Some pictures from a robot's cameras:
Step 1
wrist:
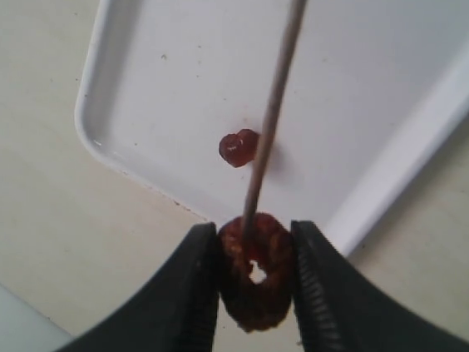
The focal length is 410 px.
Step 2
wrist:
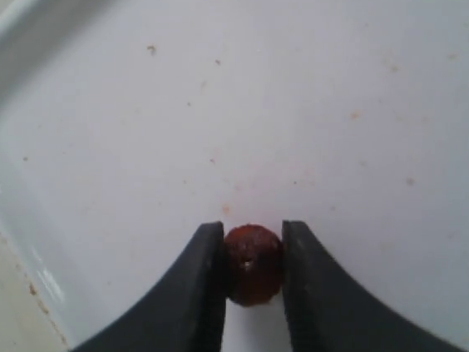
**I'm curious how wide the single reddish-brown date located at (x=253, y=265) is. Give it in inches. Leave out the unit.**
0.5

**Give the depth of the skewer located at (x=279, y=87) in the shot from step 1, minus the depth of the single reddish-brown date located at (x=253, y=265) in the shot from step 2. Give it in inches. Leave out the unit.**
4.6

